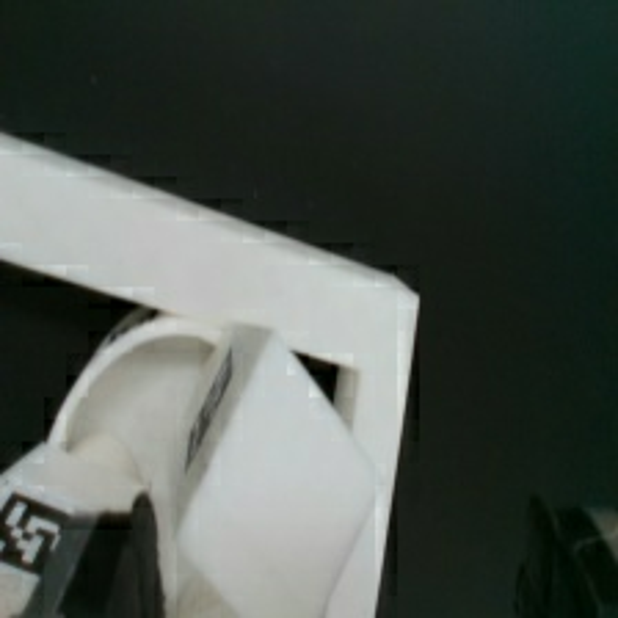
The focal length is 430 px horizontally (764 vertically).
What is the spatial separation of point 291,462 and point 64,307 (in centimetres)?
12.4

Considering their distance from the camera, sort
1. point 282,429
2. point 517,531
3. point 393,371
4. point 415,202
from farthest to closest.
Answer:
point 517,531 → point 415,202 → point 393,371 → point 282,429

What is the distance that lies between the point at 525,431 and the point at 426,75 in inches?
4.28

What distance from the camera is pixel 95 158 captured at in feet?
0.562

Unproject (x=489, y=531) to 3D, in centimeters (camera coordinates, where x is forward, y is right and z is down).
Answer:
(21.6, 8.7, 6.3)

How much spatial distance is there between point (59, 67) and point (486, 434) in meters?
0.204

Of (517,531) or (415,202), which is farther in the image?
(517,531)

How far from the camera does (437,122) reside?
190mm

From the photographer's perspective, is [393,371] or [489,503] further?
[489,503]

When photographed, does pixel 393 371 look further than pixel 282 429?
Yes

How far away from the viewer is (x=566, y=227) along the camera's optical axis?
20.5 cm

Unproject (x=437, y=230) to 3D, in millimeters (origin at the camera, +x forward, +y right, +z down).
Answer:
(195, 55, -19)

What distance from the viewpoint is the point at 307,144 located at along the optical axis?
0.600 feet

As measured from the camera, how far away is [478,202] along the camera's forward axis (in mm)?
197

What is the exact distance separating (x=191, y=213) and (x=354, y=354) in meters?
0.066

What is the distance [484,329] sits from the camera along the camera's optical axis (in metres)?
0.204

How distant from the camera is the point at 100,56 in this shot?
168 mm

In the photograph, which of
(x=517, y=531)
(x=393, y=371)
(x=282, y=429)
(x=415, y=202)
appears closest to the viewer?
(x=282, y=429)

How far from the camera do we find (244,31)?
6.87 inches

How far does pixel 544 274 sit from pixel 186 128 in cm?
16.6

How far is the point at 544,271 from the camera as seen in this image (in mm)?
205

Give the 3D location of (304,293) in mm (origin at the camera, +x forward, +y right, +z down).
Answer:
(159, -3, -2)

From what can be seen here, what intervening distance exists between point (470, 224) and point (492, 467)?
69 millimetres
